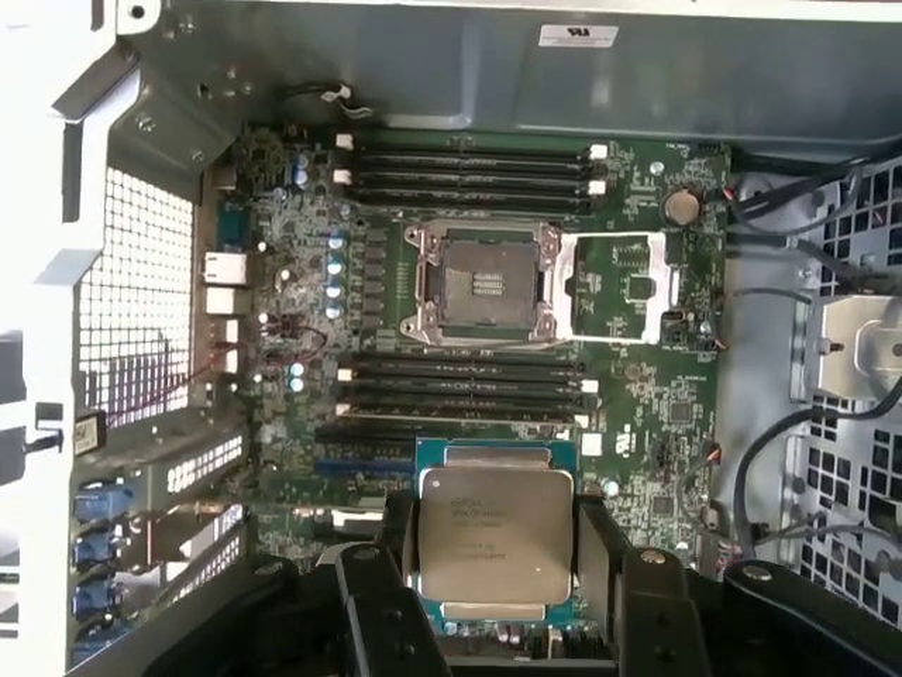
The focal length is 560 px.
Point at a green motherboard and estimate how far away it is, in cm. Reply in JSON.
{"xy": [458, 285], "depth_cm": 33.6}
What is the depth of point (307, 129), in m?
0.335
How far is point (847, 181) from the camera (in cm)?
32.4
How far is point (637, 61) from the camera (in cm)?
24.0
